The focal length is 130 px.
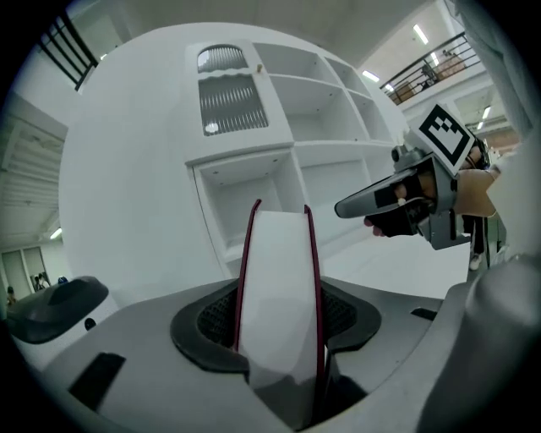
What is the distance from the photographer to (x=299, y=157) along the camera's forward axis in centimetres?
45.9

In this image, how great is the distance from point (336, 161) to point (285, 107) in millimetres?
394

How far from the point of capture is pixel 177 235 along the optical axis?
47.7 centimetres

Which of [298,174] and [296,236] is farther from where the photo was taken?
[298,174]

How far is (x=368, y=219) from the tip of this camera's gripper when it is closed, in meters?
0.14

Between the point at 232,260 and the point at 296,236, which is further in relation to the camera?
the point at 232,260

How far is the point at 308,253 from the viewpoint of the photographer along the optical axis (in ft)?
0.32

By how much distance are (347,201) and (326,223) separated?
54.8cm

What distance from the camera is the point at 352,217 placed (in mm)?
148

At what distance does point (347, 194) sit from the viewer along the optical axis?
696mm

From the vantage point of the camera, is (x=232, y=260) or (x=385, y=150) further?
(x=385, y=150)

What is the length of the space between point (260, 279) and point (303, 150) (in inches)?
16.64

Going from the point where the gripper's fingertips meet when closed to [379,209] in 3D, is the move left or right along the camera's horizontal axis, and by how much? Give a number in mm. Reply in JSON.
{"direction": "right", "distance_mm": 112}

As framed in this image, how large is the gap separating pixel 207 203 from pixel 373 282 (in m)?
0.57

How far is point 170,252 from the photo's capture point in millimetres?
467

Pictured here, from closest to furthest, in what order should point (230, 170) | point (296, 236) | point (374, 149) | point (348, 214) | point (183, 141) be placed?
point (296, 236), point (348, 214), point (183, 141), point (230, 170), point (374, 149)

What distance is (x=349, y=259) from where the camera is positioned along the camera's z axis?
1.795 ft

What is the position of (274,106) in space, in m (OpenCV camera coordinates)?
(0.004, -0.329, 0.315)

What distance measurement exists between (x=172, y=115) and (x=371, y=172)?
1063 millimetres

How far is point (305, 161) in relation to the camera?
1.721 ft

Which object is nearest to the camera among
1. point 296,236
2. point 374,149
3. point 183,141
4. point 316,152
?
point 296,236

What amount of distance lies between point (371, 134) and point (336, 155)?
15.51 inches

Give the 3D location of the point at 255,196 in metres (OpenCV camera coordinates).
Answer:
(-0.076, -0.087, 0.550)

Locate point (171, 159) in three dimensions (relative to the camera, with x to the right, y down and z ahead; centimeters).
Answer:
(-46.3, -26.0, 46.2)

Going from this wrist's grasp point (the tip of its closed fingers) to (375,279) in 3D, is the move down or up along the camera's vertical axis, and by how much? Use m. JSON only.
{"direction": "down", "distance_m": 0.171}

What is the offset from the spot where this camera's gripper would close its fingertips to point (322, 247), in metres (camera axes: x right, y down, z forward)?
(0.252, 0.110, 0.529)

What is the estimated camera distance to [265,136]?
309 millimetres
